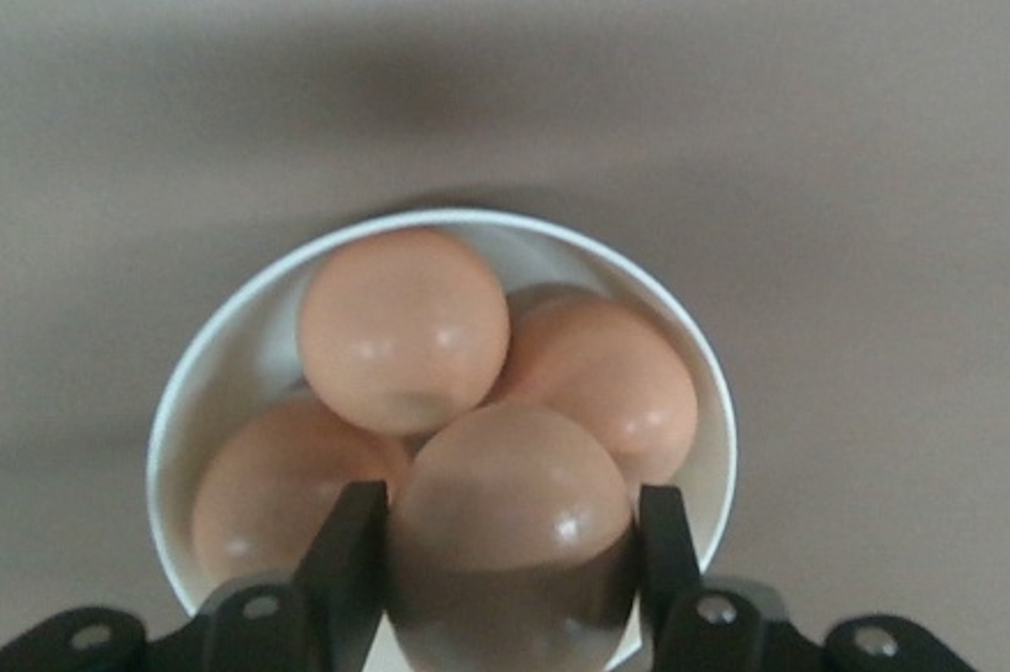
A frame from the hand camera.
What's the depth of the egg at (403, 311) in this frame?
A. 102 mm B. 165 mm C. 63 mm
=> B
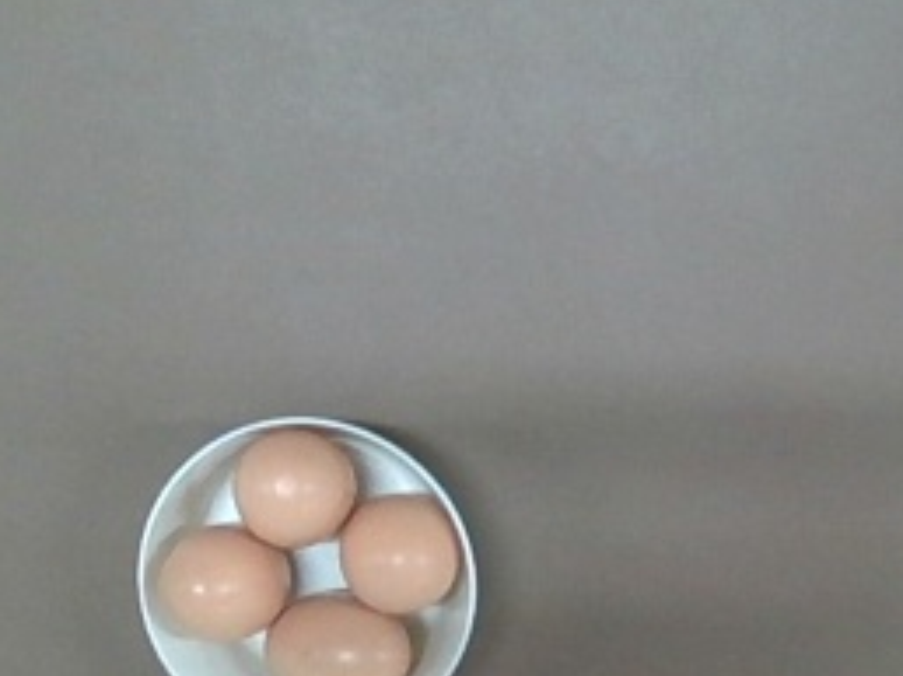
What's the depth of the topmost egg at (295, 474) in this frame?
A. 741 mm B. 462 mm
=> B
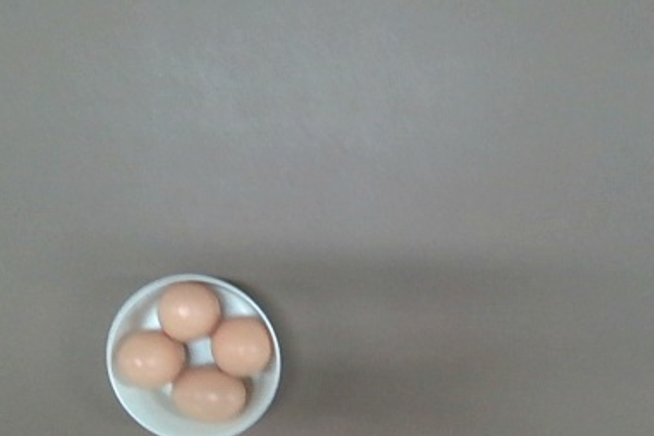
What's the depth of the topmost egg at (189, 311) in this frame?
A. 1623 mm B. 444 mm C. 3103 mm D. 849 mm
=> B
